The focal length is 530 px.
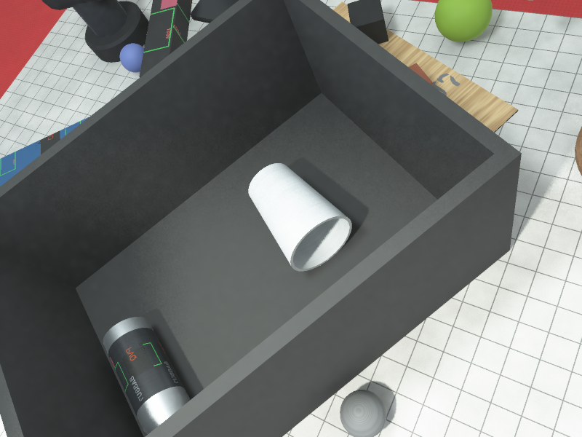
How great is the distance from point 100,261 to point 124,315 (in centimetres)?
7.7

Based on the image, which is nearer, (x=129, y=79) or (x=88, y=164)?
(x=88, y=164)

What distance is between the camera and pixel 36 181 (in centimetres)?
50.0

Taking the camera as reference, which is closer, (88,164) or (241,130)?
(88,164)

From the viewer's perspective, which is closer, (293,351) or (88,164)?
(293,351)

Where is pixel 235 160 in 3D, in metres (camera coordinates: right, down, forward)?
(-0.067, -0.070, 0.638)

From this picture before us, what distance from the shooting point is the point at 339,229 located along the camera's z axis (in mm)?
537

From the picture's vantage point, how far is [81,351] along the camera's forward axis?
53.5 centimetres

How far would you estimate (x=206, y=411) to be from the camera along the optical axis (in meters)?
0.34

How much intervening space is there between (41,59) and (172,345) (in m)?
0.57

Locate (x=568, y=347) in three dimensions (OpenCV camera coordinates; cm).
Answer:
(23.4, 10.8, 44.7)

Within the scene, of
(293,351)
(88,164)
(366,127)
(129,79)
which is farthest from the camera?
(129,79)

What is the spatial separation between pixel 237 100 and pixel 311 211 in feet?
0.54

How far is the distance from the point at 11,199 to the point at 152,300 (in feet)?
0.59

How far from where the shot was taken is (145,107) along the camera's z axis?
0.51 metres

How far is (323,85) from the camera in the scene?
0.61 m

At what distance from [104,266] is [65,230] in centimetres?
8.4

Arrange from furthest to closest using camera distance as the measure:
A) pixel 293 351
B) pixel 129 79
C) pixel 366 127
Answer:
pixel 129 79
pixel 366 127
pixel 293 351

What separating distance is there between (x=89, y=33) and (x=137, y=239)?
361mm

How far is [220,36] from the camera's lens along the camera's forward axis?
19.96 inches

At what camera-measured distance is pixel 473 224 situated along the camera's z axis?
39.2cm

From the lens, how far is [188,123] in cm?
55.7

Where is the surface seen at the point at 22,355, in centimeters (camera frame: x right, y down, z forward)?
(-22.4, 11.4, 44.2)
